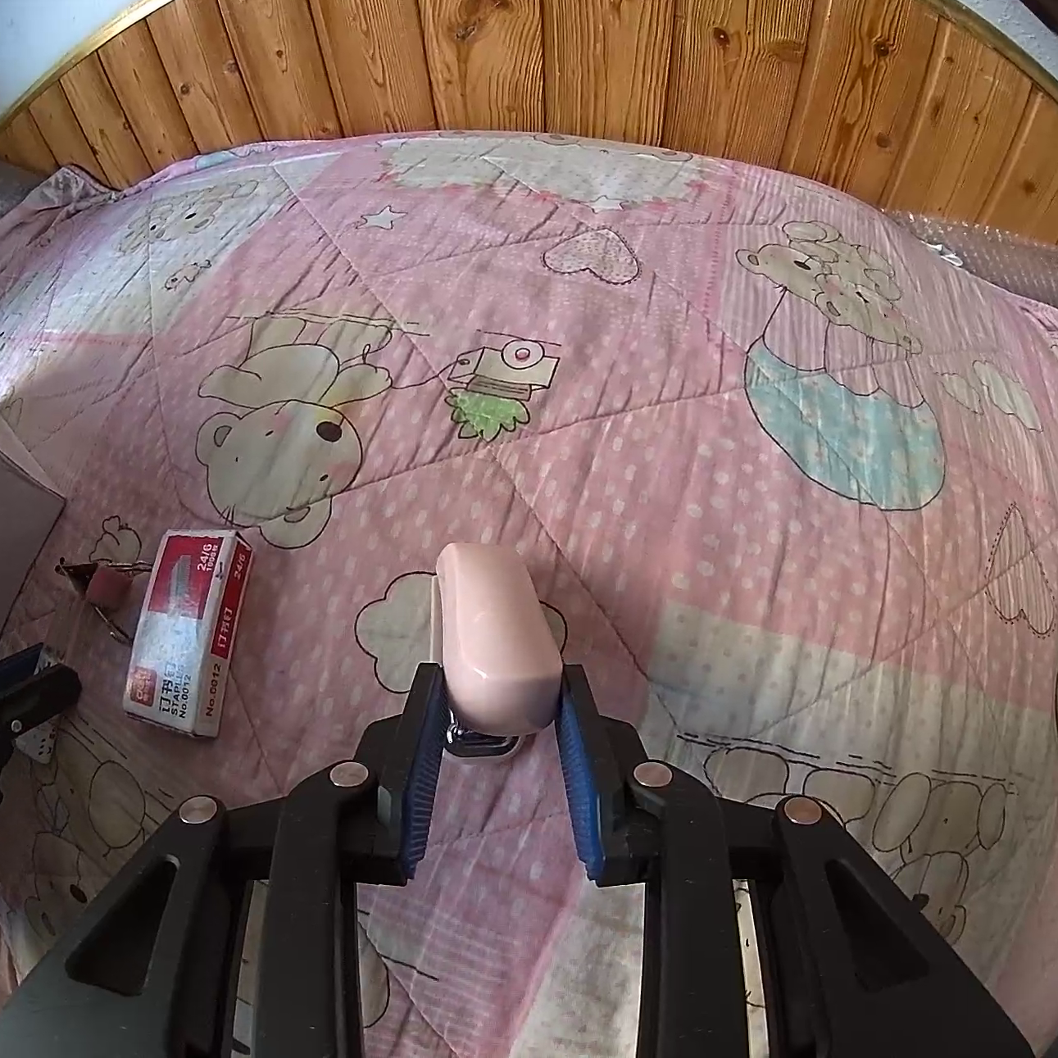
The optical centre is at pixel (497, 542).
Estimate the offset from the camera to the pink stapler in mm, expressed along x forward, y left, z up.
(116, 0, -18)

